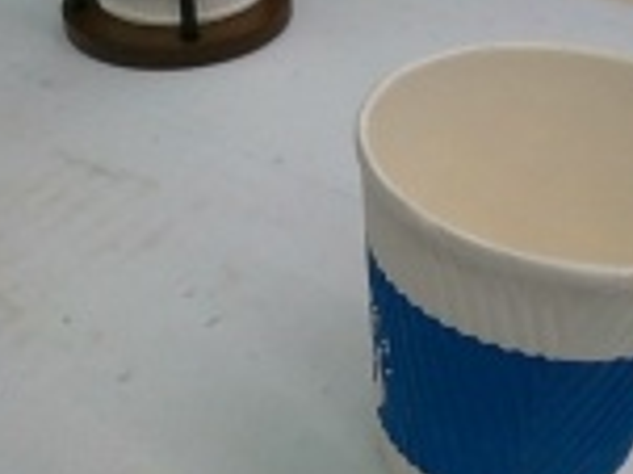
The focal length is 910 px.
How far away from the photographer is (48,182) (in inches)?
12.83

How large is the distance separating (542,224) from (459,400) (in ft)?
0.197

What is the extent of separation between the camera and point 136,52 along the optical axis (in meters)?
0.390

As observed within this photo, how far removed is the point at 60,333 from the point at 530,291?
6.24 inches

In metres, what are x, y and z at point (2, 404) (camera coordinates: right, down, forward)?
(-0.086, 0.046, 0.241)

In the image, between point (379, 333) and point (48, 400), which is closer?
point (379, 333)

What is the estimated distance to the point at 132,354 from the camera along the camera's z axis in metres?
0.257

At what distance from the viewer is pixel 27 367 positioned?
252mm

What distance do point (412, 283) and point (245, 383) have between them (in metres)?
0.093

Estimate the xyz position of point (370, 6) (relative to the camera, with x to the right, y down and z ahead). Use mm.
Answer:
(25, -108, 442)

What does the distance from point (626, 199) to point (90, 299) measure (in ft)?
0.511

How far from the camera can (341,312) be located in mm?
272

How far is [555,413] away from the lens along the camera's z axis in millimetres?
173

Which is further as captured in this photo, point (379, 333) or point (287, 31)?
point (287, 31)

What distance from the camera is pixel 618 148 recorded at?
20.7 centimetres

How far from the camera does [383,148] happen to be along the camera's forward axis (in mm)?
191

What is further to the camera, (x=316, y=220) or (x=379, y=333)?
(x=316, y=220)

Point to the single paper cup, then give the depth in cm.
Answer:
(551,308), 15.3 cm
